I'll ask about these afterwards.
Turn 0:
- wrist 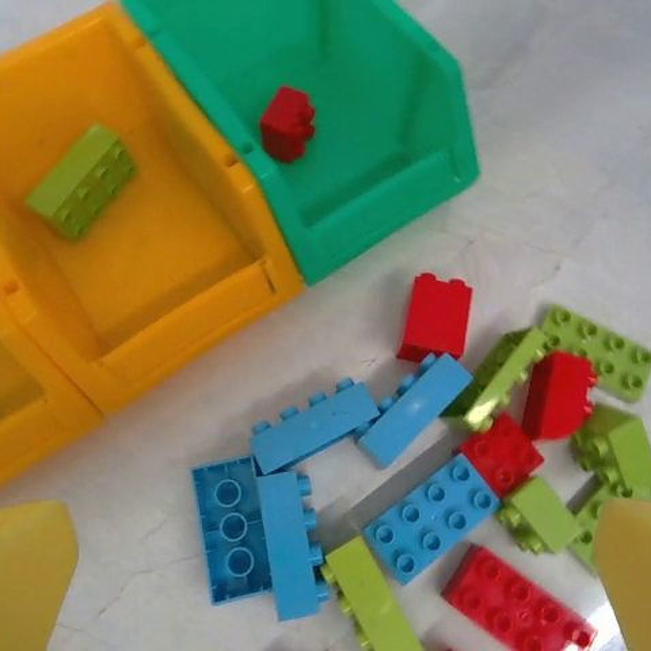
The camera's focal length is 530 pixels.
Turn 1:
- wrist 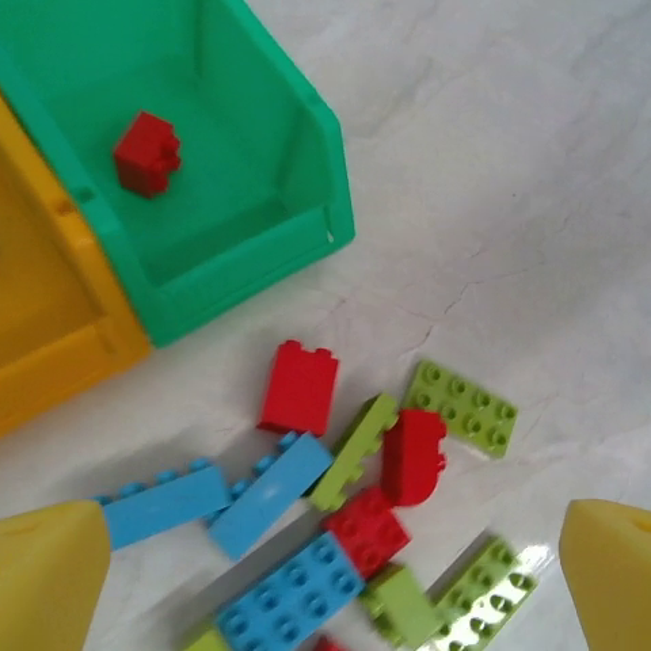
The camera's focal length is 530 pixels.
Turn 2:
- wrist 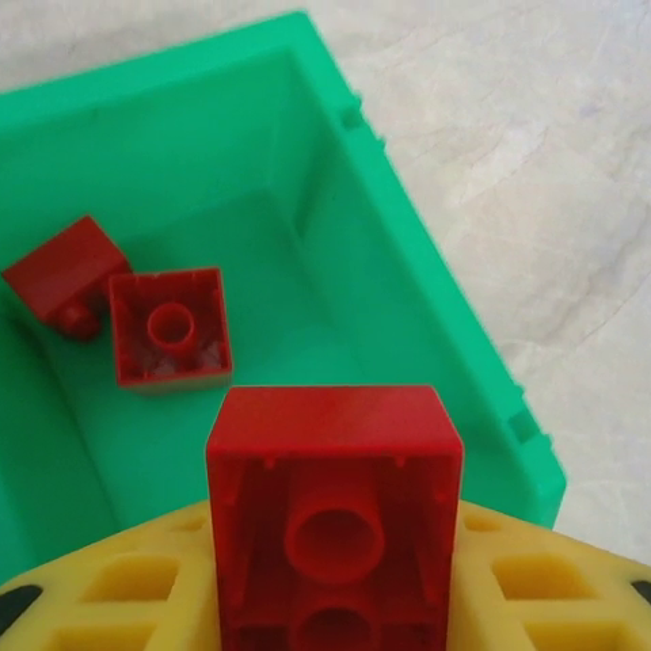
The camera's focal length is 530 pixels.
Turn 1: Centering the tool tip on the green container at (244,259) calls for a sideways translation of 41 mm to the left.
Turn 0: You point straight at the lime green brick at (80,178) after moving 141 mm to the left and 17 mm up.
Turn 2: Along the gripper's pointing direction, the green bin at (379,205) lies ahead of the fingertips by 67 mm.
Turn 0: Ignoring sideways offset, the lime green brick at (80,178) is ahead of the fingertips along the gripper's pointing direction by 237 mm.
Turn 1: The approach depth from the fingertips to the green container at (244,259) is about 176 mm.
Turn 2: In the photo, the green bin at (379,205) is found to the right of the gripper.
